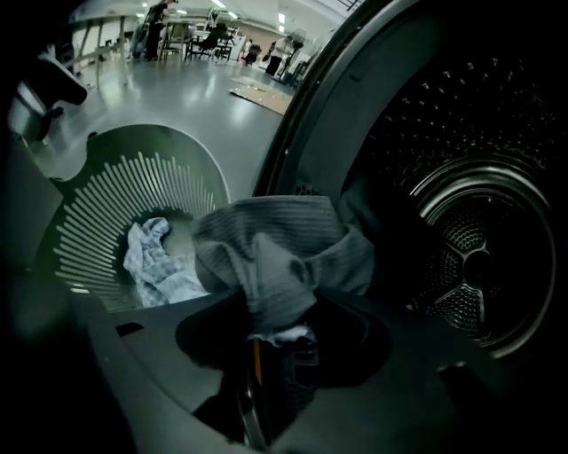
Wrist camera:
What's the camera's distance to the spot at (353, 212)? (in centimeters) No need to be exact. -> The camera is 15 cm from the spot at (353, 212).
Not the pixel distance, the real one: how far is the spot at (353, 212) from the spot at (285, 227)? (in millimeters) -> Approximately 101 mm.
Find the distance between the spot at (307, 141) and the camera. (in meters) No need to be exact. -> Roughly 0.10 m from the viewpoint.
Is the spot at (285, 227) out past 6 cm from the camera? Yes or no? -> yes
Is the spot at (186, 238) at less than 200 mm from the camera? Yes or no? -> no
